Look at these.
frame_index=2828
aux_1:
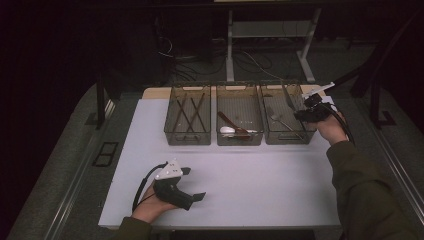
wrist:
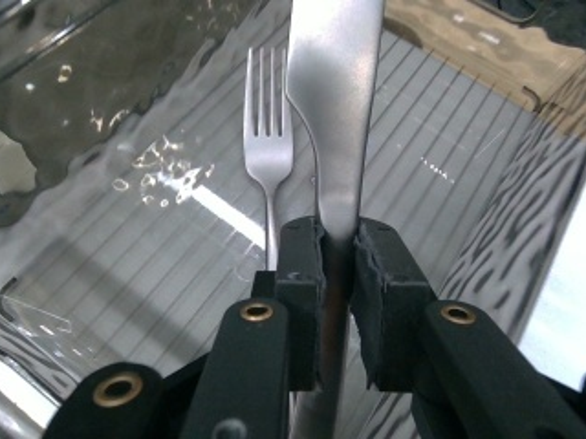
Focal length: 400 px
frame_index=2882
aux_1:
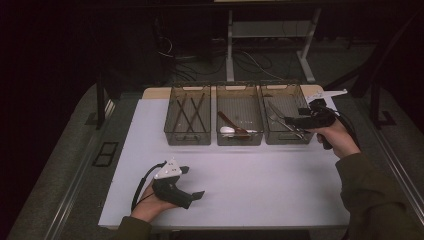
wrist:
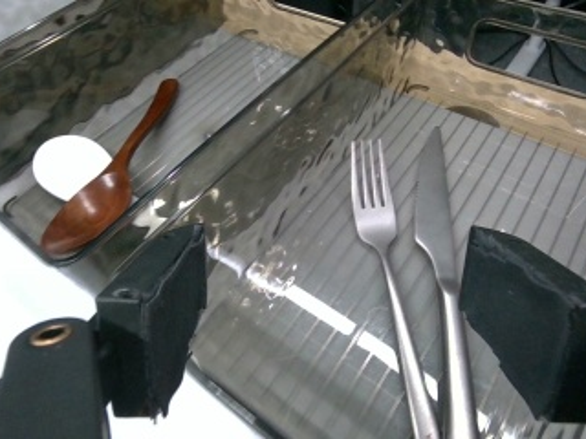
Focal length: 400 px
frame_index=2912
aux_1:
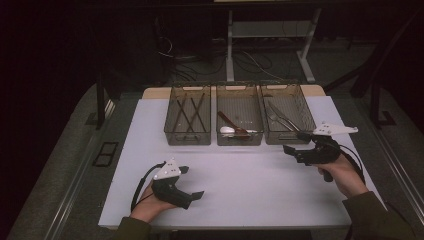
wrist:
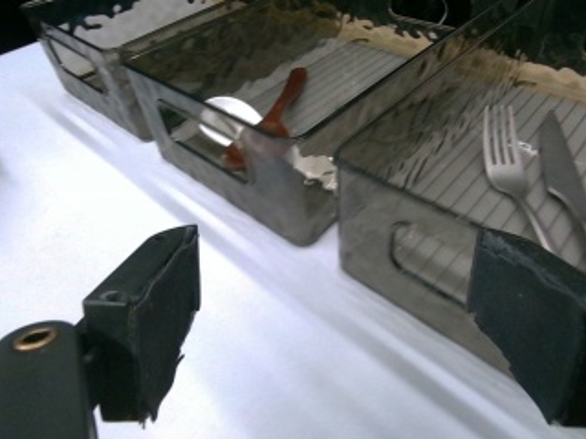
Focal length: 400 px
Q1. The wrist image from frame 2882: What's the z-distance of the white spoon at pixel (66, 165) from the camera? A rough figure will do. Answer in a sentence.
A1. Seen from the camera, the white spoon at pixel (66, 165) lies at a depth of 256 mm.

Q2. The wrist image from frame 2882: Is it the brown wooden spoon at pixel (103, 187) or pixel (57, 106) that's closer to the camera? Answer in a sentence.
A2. Between the brown wooden spoon at pixel (103, 187) and pixel (57, 106), the one closer to the camera is the brown wooden spoon at pixel (103, 187).

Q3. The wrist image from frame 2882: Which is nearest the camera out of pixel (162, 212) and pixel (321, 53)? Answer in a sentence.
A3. Looking at pixel (162, 212) and pixel (321, 53), what sits nearer the lens is pixel (162, 212).

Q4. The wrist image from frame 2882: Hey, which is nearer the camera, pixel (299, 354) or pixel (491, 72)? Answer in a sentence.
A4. When pixel (299, 354) and pixel (491, 72) are compared by distance to the camera, the closer is pixel (299, 354).

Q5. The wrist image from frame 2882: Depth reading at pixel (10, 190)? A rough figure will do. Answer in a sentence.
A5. From the lens, pixel (10, 190) is about 274 mm away.

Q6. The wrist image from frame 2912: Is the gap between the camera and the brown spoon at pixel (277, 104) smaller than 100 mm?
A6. no

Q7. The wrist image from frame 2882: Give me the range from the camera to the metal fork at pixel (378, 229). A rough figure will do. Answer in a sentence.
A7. The camera is separated from the metal fork at pixel (378, 229) by 229 mm.

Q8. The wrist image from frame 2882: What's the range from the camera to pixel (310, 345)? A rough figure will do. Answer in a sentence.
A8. The distance between the camera and pixel (310, 345) comes out to 197 mm.

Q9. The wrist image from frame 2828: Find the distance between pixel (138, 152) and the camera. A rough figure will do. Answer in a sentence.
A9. In camera coordinates, pixel (138, 152) has a depth of 186 mm.

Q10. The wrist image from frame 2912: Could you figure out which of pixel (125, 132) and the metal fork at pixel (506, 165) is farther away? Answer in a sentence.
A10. Looking at pixel (125, 132) and the metal fork at pixel (506, 165), the one further back is pixel (125, 132).

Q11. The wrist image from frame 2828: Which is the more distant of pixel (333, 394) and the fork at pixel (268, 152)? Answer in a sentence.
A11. Measured from the camera, the farther of pixel (333, 394) and the fork at pixel (268, 152) is the fork at pixel (268, 152).

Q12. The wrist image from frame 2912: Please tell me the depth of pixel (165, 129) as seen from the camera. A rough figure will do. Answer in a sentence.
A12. Looking through the camera, pixel (165, 129) is about 261 mm away.

